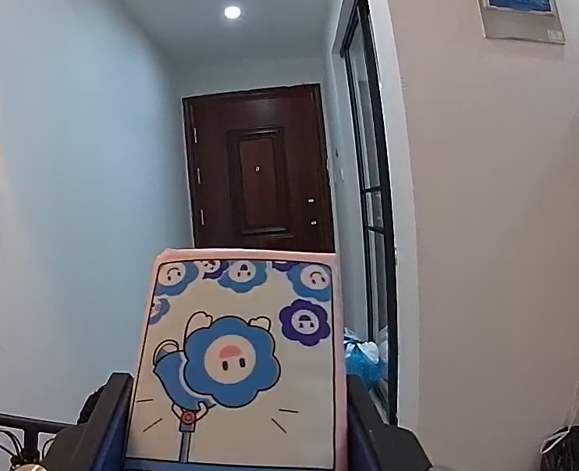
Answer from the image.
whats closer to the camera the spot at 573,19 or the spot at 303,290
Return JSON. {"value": "spot at 303,290"}
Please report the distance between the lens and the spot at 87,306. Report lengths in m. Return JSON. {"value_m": 1.84}
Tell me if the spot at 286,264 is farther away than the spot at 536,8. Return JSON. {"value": false}
